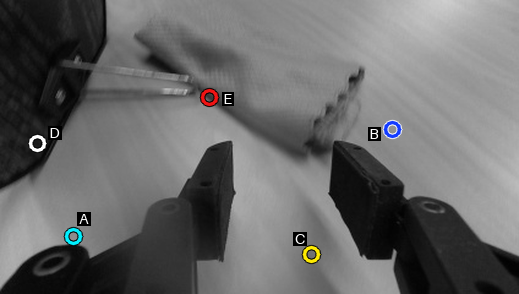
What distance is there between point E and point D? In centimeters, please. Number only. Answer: 9.2
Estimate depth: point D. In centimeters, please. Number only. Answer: 13.1
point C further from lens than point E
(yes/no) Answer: No.
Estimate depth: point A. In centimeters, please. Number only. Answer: 12.1
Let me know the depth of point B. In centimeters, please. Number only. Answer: 15.5
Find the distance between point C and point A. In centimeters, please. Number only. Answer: 10.9
